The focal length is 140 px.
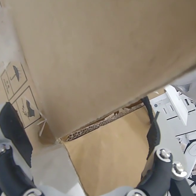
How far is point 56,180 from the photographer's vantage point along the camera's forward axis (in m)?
0.258

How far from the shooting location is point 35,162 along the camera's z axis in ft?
0.801

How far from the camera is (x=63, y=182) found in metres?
0.267

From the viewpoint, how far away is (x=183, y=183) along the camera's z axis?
0.253ft

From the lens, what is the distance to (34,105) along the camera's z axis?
0.117 metres
